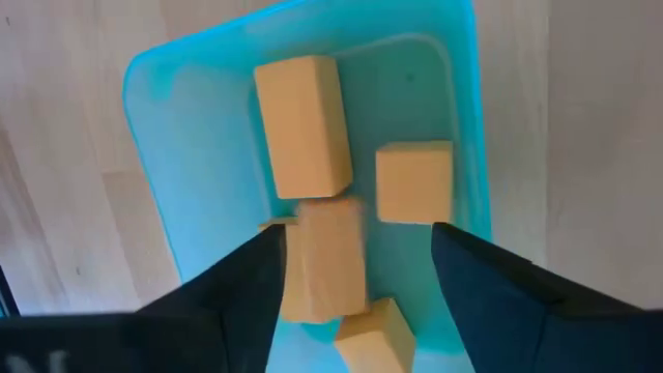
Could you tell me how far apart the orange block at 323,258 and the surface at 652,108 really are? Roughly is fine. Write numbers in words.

Fifteen centimetres.

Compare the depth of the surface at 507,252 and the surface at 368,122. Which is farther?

The surface at 368,122.

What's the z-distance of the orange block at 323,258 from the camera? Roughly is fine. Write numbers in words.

Seventeen centimetres.

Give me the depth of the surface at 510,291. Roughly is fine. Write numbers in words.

Seven centimetres.

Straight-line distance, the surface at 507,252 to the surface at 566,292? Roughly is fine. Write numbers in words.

Two centimetres.

